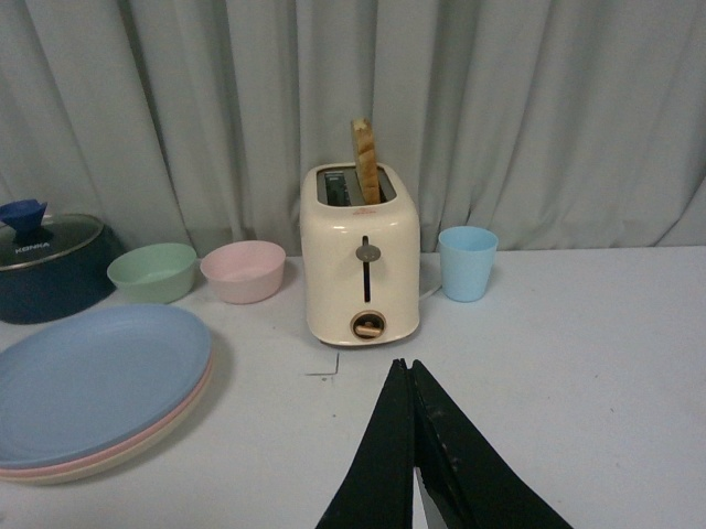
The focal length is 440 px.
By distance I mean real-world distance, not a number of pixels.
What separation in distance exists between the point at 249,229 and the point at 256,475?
39.4 cm

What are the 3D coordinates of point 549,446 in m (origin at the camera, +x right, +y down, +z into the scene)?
(0.175, 0.158, 0.388)

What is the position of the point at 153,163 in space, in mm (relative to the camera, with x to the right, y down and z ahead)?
(-277, -148, 607)

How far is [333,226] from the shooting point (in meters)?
0.438

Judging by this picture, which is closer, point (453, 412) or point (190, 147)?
point (453, 412)

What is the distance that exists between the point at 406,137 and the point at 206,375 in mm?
382

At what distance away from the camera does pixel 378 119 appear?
1.884 feet

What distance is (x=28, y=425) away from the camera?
1.336 ft

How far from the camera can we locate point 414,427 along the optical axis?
3.02 inches

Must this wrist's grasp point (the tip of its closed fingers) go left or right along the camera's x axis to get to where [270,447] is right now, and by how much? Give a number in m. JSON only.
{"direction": "left", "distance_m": 0.081}

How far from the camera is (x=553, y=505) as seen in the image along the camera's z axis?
0.341m

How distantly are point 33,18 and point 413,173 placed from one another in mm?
486

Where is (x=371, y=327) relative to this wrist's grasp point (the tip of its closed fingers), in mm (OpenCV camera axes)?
(11, 40, 372)

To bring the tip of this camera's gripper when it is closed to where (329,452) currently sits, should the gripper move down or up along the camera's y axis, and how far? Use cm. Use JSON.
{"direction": "down", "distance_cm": 13.6}

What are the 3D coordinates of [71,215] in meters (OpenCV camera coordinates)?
(-0.417, -0.080, 0.643)

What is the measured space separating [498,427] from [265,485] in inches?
8.46

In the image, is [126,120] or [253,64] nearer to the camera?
[253,64]

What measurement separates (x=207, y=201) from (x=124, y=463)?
0.380 metres

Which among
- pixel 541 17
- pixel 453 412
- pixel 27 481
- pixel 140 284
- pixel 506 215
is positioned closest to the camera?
pixel 453 412

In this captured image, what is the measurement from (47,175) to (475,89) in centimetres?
60.0

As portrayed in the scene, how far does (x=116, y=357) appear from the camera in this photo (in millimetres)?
493

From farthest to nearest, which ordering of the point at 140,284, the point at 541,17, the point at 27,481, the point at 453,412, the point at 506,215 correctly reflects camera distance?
the point at 506,215 → the point at 140,284 → the point at 541,17 → the point at 27,481 → the point at 453,412

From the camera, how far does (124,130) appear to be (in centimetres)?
57.7

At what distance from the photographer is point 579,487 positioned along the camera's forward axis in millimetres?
353

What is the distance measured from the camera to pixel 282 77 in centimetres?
54.7

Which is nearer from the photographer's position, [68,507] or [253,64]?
[68,507]

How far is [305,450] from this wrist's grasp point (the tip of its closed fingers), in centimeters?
31.7
